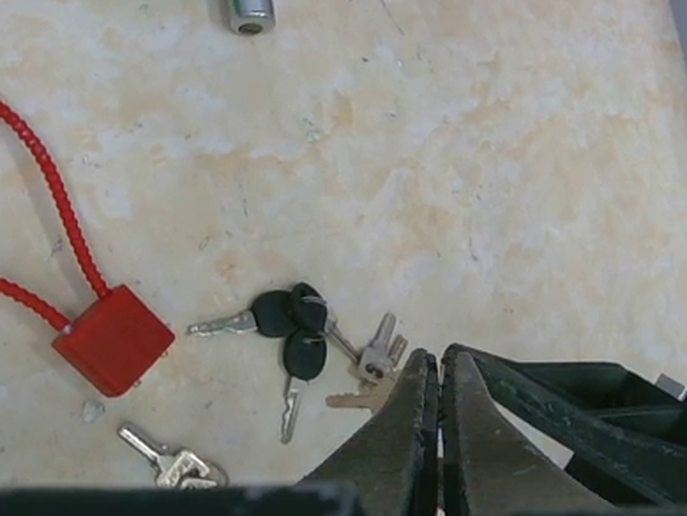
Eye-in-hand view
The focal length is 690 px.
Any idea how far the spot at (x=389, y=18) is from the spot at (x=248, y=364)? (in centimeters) 22.2
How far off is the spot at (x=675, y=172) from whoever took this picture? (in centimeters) 58.6
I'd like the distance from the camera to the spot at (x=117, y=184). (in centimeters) 30.7
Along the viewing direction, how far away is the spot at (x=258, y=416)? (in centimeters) 32.4
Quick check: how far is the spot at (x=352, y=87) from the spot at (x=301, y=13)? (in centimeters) 4.6
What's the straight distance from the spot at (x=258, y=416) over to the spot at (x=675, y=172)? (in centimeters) 45.1
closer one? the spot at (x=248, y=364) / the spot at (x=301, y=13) spot at (x=248, y=364)
